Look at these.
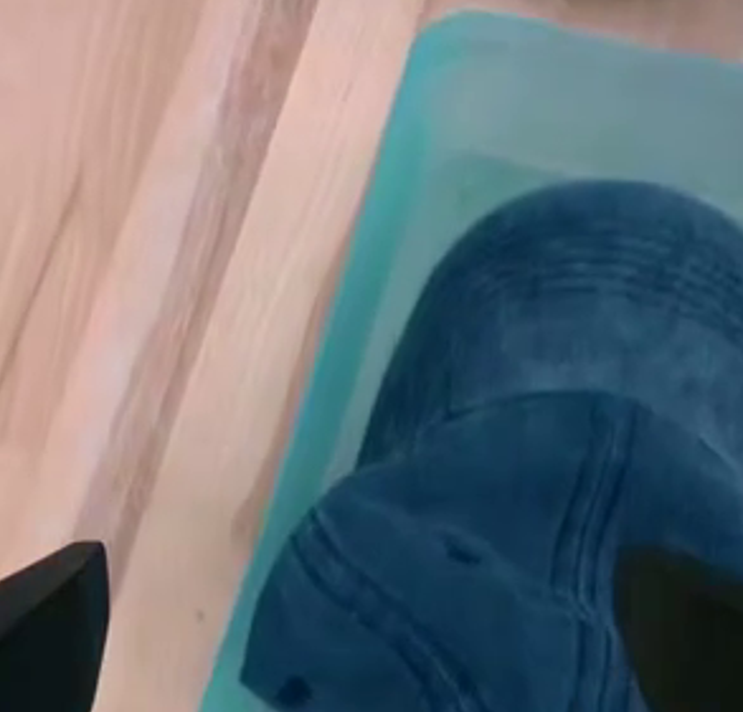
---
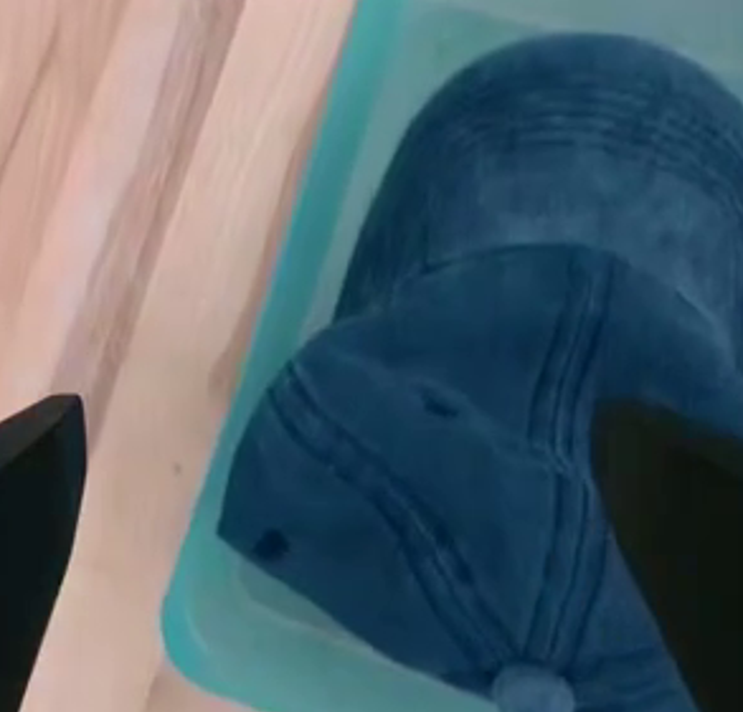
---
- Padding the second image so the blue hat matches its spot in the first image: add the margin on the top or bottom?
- top
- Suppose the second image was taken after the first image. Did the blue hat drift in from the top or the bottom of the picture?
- the bottom
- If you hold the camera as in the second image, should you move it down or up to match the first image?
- up
